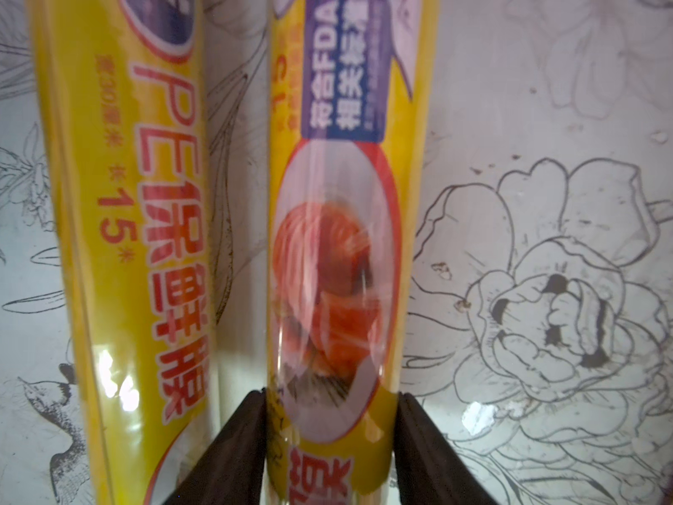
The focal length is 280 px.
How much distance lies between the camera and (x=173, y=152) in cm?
7.7

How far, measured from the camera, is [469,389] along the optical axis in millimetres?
105

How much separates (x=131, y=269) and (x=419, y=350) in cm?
9.5

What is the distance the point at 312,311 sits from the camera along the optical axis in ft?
0.23

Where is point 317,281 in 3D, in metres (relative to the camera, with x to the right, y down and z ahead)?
(-0.005, 0.006, 0.068)

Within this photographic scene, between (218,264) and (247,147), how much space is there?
4.2 cm

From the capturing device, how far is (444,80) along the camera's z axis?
87 millimetres

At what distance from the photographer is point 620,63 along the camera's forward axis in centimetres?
8.2

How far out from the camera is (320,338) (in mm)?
69

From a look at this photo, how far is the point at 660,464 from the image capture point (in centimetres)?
10.2

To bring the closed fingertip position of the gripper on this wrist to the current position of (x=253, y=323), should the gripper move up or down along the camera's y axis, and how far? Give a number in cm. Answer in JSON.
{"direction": "up", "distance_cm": 2.3}

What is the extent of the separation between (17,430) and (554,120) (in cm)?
25.9

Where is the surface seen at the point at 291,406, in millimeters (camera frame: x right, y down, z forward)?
(-12, 38, 75)

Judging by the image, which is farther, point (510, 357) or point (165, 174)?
point (510, 357)

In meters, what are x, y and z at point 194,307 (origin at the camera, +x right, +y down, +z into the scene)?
(-0.044, 0.016, 0.087)

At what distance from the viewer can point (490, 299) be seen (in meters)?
0.10

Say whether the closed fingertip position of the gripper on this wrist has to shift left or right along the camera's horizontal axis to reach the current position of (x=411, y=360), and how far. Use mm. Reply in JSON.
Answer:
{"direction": "right", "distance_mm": 29}

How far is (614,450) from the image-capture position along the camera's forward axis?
10.3 centimetres

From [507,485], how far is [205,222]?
14.5 cm

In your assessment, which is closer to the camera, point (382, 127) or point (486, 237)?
point (382, 127)

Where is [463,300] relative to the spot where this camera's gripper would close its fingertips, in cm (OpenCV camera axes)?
(4.5, -3.3, 0.3)

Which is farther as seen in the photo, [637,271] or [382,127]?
[637,271]

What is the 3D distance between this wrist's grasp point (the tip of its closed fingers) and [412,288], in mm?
47

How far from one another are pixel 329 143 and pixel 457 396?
0.318ft

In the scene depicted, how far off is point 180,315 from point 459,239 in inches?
3.58
